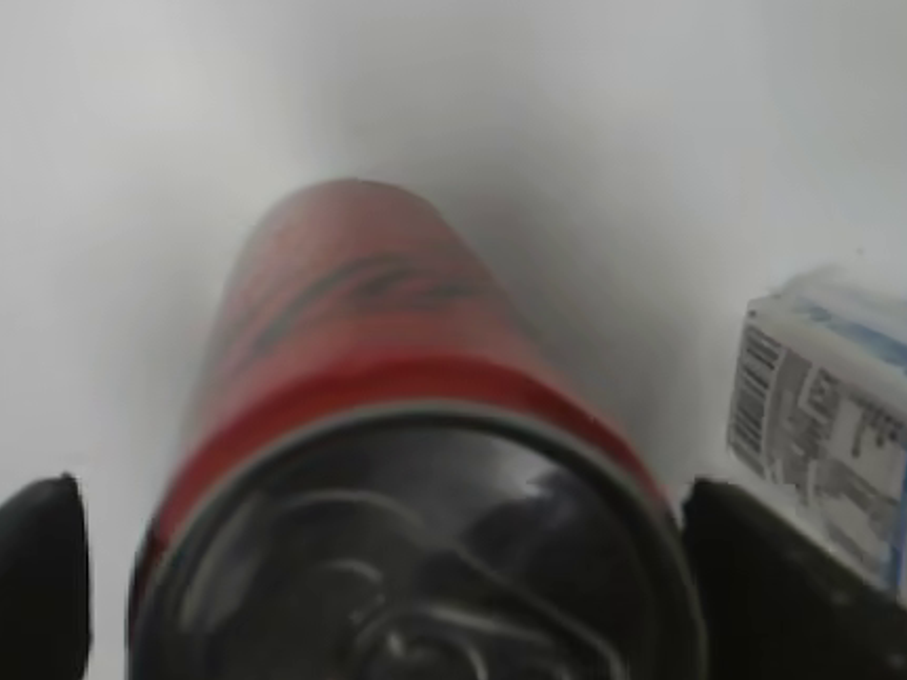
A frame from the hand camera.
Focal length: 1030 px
> Quick one: fingertip distance to the white-and-blue milk carton at (897, 453)?
10.4 cm
